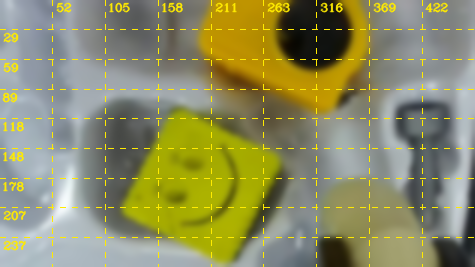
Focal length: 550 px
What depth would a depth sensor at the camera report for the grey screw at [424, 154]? The depth at the grey screw at [424, 154] is 22.1 centimeters.
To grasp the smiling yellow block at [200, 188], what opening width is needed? Side to side, the width of the smiling yellow block at [200, 188] is about 5.0 centimeters.
